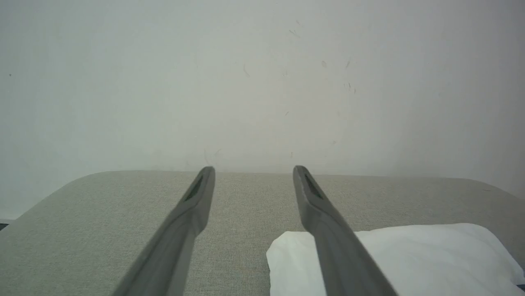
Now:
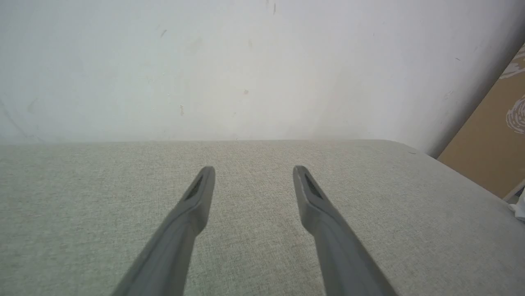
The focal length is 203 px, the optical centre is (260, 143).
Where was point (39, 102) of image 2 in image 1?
[222, 146]
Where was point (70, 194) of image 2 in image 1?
[260, 189]
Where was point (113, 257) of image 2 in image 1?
[289, 212]
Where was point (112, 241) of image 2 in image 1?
[286, 207]
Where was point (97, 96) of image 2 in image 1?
[249, 143]
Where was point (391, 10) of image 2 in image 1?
[455, 68]
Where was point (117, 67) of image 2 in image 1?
[262, 127]
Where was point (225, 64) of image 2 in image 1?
[322, 121]
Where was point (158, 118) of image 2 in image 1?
[279, 155]
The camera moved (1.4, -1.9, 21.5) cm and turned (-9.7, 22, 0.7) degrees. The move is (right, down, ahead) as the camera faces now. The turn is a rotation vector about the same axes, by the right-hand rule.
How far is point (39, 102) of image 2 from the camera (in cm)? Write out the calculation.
Match in image 1: (222, 146)
Lens distortion: too large to triangulate
Estimated depth: about 30.1 cm
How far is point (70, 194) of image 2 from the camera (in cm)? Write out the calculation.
Match in image 1: (260, 189)
Lens distortion: too large to triangulate
Estimated depth: about 17.5 cm
